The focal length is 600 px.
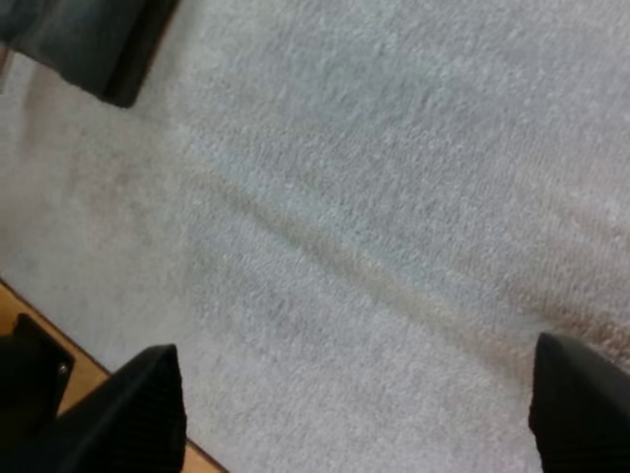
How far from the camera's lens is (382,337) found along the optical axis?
312 mm

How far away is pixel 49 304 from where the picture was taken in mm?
462

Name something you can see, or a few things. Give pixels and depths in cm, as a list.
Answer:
- mat (374, 217): 32.0 cm

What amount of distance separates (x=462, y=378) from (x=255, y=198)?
16.1 cm

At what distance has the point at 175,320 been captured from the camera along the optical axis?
0.391 metres

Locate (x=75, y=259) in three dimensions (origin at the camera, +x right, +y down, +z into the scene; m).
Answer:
(-0.184, 0.010, 0.451)

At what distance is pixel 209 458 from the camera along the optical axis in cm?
36.3

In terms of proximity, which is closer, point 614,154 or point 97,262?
point 614,154

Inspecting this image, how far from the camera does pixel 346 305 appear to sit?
0.325 metres

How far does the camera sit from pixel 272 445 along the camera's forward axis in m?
0.342

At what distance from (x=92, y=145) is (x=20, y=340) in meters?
0.156

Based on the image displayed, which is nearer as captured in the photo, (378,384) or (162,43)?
(378,384)

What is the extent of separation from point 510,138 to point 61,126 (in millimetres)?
352

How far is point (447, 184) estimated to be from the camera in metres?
0.300

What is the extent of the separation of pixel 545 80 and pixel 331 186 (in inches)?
4.79

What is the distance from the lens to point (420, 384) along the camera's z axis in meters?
0.298

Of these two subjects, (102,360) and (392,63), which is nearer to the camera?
(392,63)

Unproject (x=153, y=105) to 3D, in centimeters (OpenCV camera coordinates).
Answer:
(-11.8, -9.8, 42.1)
